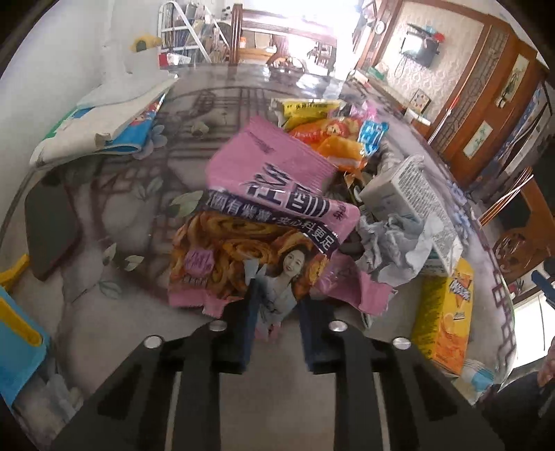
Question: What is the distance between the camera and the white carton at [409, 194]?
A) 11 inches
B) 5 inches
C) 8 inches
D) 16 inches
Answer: B) 5 inches

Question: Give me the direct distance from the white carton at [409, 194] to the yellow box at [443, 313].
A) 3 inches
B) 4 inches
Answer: B) 4 inches

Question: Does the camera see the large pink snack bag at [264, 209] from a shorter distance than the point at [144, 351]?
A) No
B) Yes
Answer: A) No

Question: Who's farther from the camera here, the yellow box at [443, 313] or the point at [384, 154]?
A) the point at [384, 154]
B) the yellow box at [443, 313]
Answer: A) the point at [384, 154]

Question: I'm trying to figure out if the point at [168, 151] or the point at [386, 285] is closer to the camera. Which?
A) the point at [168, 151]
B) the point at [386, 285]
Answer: B) the point at [386, 285]

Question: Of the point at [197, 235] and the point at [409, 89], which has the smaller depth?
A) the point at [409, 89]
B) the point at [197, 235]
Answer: B) the point at [197, 235]

